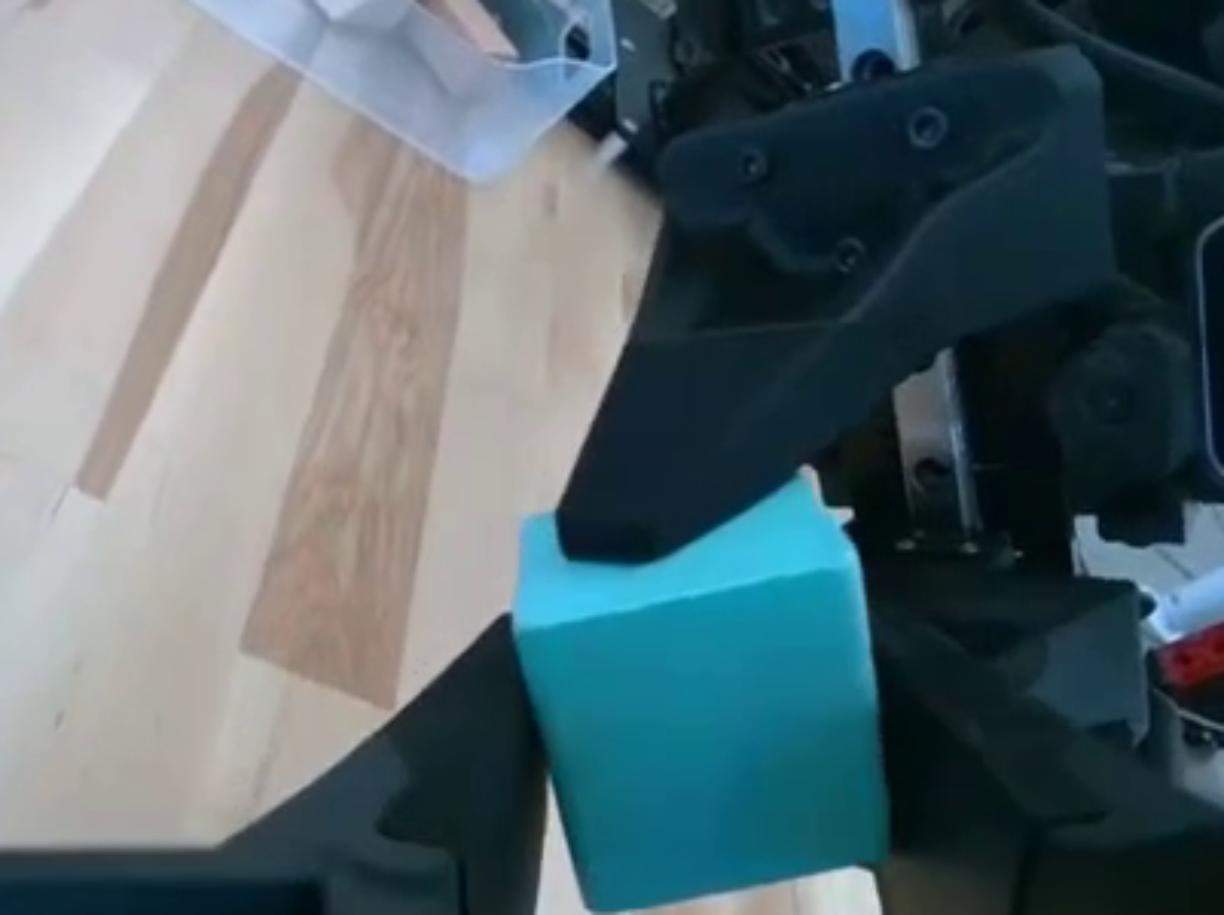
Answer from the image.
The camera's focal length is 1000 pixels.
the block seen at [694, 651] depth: 8.5 centimetres
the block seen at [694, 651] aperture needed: 2.9 centimetres
